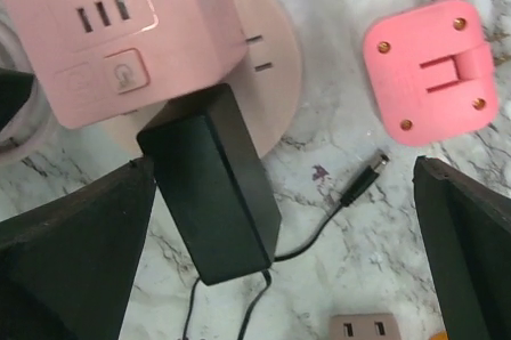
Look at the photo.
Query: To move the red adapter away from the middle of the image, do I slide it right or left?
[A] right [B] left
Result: A
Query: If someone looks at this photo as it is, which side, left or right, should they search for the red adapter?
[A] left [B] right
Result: B
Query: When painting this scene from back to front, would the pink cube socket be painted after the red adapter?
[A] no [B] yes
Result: B
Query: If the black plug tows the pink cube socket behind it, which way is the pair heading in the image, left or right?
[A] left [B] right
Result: B
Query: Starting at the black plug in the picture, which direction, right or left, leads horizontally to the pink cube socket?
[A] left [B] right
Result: A
